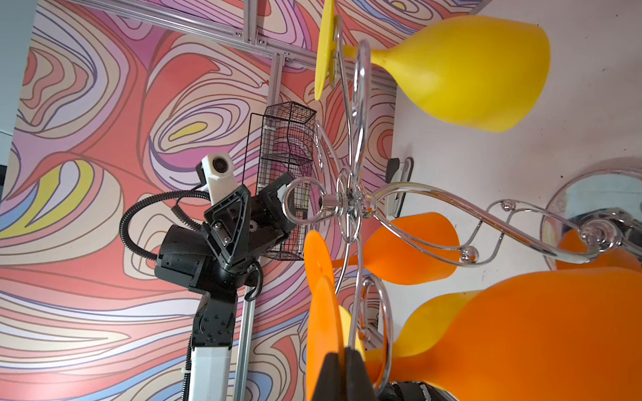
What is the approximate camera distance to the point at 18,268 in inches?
27.32

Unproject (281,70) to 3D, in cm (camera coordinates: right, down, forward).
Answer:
(-11.1, -35.2, 84.1)

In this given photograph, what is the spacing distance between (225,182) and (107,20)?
678 millimetres

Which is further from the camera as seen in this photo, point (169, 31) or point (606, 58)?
point (169, 31)

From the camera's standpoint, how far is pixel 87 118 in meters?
0.74

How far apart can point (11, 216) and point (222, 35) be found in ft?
2.10

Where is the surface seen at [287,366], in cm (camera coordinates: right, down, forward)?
(-9.3, 44.6, 82.0)

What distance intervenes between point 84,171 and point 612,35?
1018 millimetres

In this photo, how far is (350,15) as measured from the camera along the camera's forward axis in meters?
0.70

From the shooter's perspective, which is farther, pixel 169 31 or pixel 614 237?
pixel 169 31

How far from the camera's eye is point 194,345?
420mm

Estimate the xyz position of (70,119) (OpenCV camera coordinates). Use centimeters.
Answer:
(-60.1, -18.4, 73.3)

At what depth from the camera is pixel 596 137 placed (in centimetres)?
33.2

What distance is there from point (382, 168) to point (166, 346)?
0.77 m

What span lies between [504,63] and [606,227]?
0.23m

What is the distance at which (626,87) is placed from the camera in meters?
0.31

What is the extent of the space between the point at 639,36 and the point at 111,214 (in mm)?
1002

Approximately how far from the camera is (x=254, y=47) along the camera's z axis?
2.714 feet

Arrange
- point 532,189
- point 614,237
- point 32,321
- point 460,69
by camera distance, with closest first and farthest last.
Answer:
point 460,69 < point 614,237 < point 532,189 < point 32,321

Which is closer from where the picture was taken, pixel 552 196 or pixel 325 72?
pixel 325 72

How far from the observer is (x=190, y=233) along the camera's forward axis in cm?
41.2

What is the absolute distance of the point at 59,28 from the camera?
736 millimetres

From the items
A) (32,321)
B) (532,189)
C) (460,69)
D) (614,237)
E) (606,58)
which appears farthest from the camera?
(32,321)
